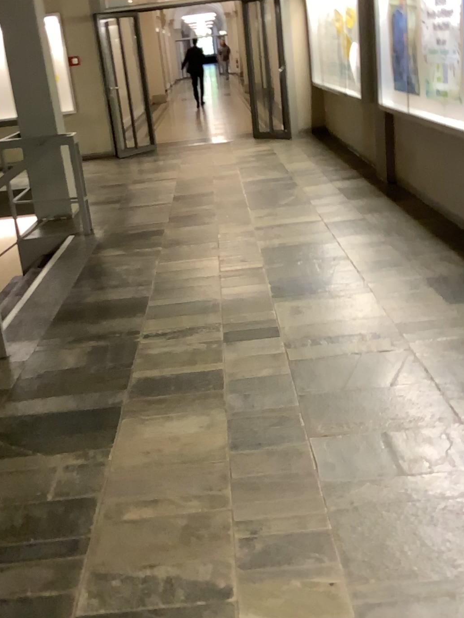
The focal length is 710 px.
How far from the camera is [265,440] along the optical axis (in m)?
2.77

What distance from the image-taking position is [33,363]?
12.2 feet

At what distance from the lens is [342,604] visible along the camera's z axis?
1.96m

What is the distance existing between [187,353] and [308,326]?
66cm

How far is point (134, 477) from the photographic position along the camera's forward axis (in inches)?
103

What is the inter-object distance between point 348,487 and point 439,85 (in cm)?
340

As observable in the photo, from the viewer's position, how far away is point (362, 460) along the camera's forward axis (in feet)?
8.46

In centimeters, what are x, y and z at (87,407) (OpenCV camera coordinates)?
(-65, 44, 319)

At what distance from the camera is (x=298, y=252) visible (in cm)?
498

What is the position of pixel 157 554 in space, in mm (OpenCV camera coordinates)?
(-228, 749, 2215)

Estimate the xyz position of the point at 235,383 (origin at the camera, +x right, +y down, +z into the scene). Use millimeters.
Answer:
(12, 336, 3249)

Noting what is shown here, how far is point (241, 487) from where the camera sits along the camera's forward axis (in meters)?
2.50

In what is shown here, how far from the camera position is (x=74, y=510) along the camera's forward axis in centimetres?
247

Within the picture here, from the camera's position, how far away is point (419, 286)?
418 cm

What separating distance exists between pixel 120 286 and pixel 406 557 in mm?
3029
